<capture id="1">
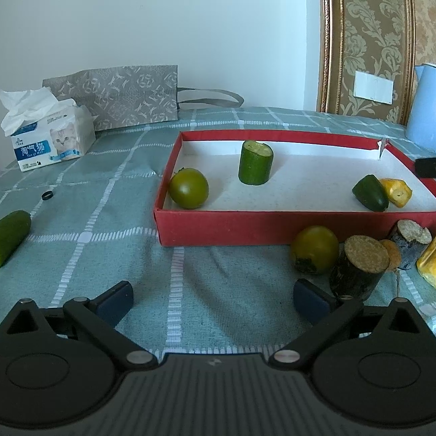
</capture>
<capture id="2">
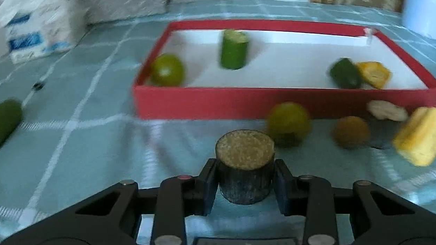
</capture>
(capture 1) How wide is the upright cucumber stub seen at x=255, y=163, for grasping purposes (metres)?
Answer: 0.034
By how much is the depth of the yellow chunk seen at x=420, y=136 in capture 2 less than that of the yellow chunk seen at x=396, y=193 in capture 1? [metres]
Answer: 0.048
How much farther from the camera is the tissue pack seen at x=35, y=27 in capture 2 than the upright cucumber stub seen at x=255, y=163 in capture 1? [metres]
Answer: 0.057
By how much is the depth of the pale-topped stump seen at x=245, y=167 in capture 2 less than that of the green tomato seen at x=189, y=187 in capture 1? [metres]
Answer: 0.087
